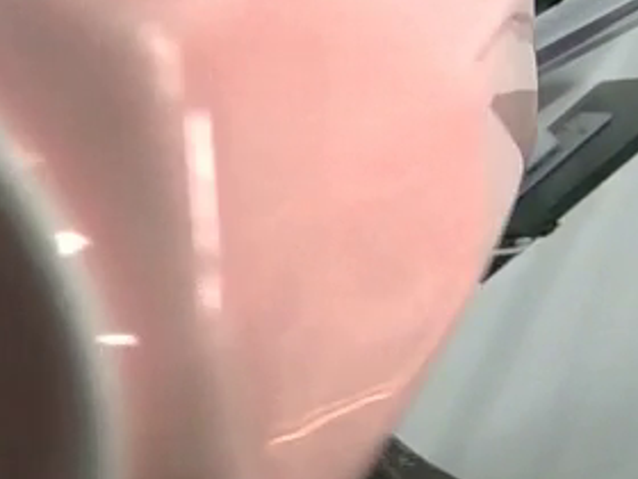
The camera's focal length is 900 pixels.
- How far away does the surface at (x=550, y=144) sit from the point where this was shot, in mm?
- 808mm
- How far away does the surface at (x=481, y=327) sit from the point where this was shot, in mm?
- 1216mm
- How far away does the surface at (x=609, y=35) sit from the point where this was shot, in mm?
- 778mm
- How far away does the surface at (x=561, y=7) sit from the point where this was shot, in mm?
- 794mm
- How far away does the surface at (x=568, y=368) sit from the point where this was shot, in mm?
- 1332mm
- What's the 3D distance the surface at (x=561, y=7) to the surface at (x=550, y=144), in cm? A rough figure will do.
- 11cm
